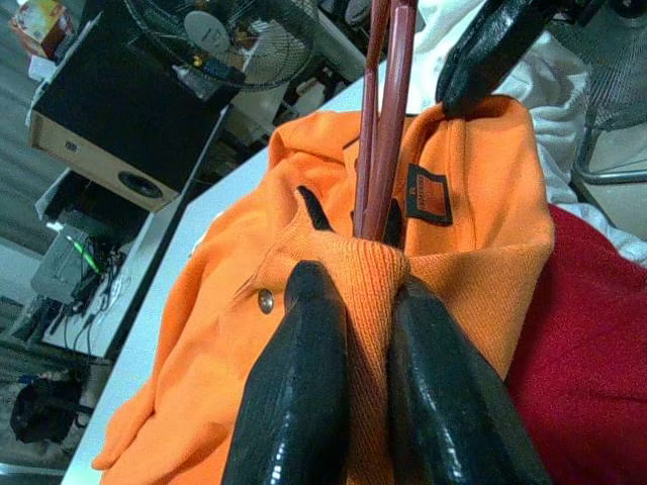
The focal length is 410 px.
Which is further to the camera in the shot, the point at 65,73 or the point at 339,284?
the point at 65,73

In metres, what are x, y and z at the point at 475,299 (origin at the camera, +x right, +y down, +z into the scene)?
(0.042, 0.014, 0.114)

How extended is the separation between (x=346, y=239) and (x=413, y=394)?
33 mm

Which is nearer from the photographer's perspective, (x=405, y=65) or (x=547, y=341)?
(x=405, y=65)

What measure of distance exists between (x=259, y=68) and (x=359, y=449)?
1043 millimetres

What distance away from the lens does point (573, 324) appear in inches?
6.94

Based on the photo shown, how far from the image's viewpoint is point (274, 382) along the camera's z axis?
0.062 meters

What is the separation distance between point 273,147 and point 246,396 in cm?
29.5

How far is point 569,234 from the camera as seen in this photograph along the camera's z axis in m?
0.206

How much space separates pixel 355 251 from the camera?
78 mm

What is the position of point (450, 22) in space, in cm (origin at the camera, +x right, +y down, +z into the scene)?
(10.7, -19.4, 34.9)

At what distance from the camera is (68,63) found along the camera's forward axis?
0.889 meters

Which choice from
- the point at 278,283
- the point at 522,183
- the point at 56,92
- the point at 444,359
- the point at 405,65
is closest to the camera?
the point at 444,359

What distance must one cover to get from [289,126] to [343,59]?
2.884 ft

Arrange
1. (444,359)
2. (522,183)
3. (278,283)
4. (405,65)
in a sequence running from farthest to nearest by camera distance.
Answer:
(522,183)
(278,283)
(405,65)
(444,359)

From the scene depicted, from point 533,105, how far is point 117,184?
1.006 metres

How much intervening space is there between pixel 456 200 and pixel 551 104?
146 millimetres

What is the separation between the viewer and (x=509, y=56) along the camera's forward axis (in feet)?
0.620

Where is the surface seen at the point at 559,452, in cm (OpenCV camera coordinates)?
(9.2, 8.0, 16.1)

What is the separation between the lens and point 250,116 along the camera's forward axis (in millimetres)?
1110

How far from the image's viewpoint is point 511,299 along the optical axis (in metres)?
0.121

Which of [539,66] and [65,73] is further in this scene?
[65,73]

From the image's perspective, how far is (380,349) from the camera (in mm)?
72
